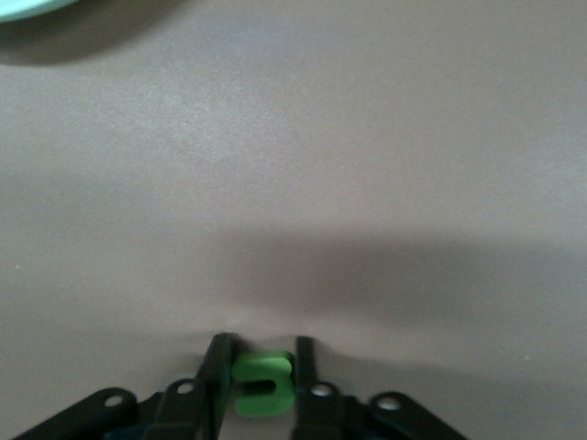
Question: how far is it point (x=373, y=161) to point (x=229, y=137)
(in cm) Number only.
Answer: 5.7

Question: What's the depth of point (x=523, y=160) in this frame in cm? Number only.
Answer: 14.9

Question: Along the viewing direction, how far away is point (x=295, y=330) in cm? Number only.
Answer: 15.8

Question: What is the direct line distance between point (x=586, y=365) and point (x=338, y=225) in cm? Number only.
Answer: 11.1

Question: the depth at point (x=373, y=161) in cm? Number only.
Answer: 15.2

